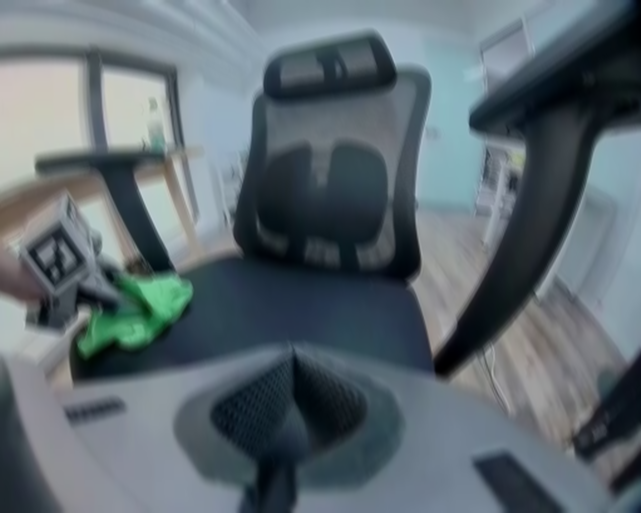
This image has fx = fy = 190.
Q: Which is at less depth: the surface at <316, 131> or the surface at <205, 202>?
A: the surface at <316, 131>
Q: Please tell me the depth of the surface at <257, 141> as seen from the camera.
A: roughly 0.473 m
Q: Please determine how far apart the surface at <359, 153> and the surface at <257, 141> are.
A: roughly 0.301 m
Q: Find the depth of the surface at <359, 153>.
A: roughly 0.391 m
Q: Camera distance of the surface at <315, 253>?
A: roughly 0.482 m
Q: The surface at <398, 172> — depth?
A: roughly 0.362 m
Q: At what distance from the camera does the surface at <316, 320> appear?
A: roughly 0.260 m
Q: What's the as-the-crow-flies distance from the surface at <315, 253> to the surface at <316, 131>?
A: roughly 0.318 m
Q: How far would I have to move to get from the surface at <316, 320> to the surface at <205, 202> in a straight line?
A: roughly 2.300 m
